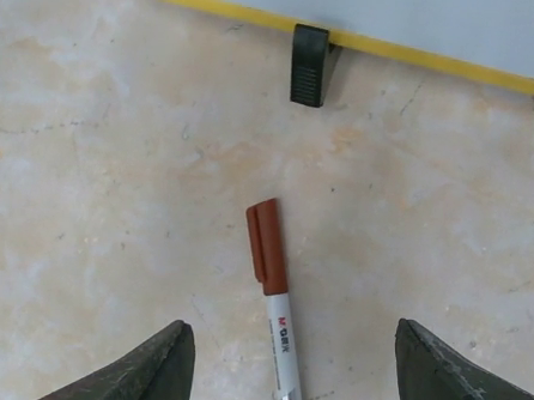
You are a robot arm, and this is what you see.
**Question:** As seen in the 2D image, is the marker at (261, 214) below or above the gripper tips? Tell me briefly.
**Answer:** The marker at (261, 214) appears above the gripper tips in the 2D image.

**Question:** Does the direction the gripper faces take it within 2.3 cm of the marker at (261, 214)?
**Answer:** No.

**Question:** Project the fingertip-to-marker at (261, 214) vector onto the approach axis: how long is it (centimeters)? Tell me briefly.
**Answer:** 7.9 cm.

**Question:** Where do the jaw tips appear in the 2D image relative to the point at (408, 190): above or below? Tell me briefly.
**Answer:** The jaw tips appear below the point at (408, 190) in the 2D image.

